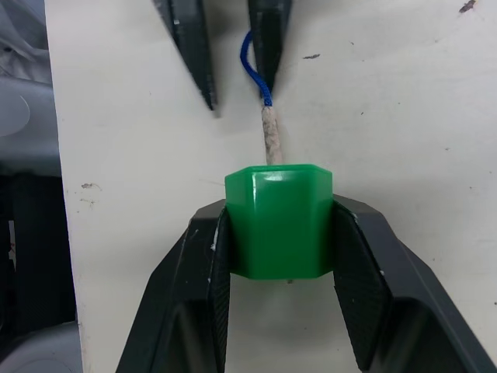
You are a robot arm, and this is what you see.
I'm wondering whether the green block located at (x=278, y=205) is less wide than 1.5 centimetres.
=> no
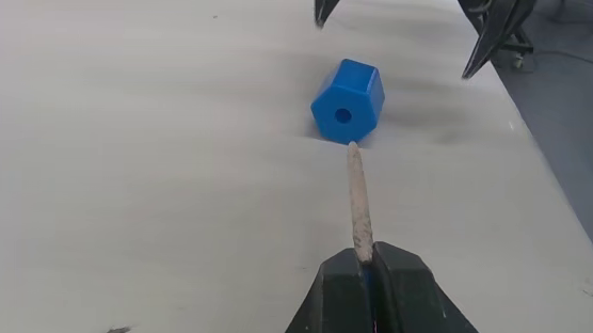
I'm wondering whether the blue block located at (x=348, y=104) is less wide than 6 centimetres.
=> yes
